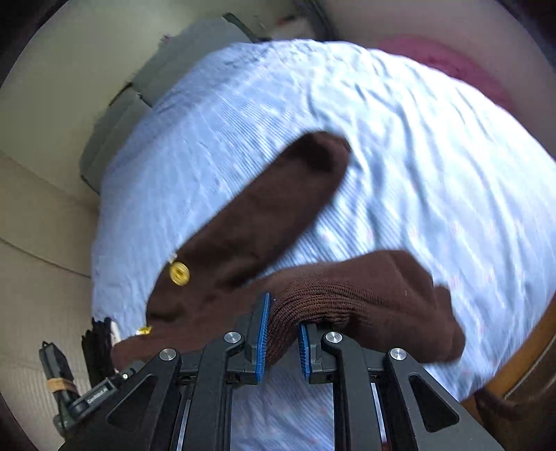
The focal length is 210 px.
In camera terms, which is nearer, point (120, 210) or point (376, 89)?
point (376, 89)

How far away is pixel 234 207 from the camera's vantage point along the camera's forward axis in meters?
0.380

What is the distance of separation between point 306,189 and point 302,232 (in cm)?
6.8

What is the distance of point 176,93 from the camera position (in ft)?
3.297

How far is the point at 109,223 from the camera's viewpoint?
2.783 ft

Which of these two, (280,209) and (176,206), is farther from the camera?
(176,206)

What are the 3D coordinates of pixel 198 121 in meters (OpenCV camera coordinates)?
(-0.316, -0.445, 0.684)

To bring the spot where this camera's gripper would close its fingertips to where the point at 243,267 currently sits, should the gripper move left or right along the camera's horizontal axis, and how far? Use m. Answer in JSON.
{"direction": "left", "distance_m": 0.061}

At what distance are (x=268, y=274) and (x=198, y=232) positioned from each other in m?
0.174

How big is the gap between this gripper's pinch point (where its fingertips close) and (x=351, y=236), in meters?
0.195

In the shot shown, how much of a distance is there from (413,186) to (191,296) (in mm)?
417

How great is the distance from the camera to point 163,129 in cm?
89.0

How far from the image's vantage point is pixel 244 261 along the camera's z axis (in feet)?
1.098

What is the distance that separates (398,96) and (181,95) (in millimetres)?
1195

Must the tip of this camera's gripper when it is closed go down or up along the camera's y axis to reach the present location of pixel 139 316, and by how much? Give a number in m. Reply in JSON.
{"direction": "down", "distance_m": 0.189}

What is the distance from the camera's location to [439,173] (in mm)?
246

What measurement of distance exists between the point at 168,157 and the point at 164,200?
9.14 inches

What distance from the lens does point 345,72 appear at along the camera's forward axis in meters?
0.423

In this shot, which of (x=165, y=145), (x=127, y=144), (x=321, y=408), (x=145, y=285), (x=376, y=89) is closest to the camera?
(x=321, y=408)

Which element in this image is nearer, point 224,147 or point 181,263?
point 181,263

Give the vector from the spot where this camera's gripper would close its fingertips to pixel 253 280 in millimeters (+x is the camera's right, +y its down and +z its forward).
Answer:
(-44, 32, 196)

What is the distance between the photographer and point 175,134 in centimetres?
74.9

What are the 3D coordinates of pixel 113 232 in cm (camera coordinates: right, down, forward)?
(-78.8, -2.0, 77.1)

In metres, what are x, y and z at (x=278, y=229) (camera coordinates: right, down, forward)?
(-0.003, -0.011, 0.325)

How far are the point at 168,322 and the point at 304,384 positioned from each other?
0.942ft

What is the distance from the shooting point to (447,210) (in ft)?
0.744

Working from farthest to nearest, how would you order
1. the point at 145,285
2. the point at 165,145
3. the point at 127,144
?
the point at 127,144, the point at 165,145, the point at 145,285
